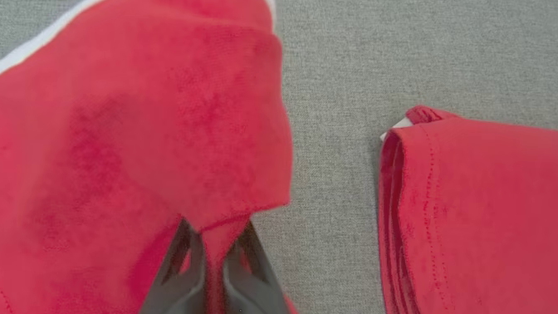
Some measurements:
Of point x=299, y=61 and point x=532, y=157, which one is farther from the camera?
point x=299, y=61
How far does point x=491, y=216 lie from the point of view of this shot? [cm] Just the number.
19.9
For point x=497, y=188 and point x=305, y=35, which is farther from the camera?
point x=305, y=35
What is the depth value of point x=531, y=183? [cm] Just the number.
20.4
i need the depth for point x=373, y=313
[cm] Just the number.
20.0
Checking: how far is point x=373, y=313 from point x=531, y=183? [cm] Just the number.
9.6
